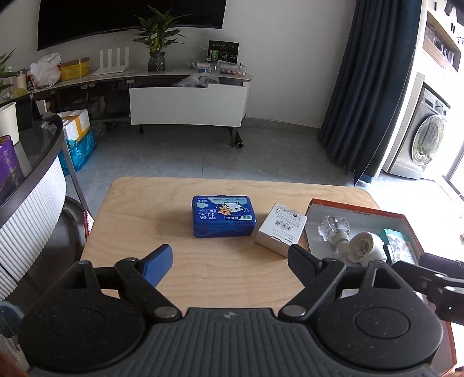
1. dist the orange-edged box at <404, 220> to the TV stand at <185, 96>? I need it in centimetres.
100.0 centimetres
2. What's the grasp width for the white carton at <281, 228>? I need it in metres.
0.057 metres
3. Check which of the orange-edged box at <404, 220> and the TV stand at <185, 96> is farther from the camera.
the TV stand
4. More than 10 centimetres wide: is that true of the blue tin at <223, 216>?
no
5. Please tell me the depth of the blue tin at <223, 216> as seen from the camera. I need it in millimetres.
294 millimetres
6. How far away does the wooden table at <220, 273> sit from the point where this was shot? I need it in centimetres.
26.1 centimetres
